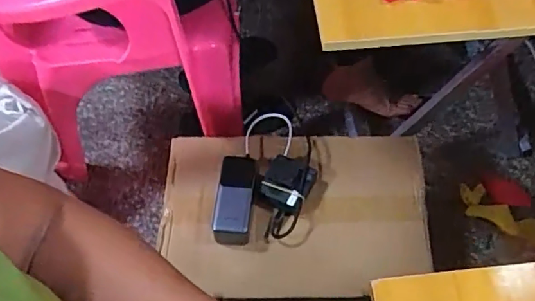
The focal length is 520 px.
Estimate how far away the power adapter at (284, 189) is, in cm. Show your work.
Opposite edges: (300, 157), (274, 209)
Actual size ≈ 9.3 cm
Apparent size = sqrt((300 - 274)^2 + (209 - 157)^2) = 58 px
Depth = focal length * actual size / apparent size = 520 * 9.3 / 58 = 83.4 cm
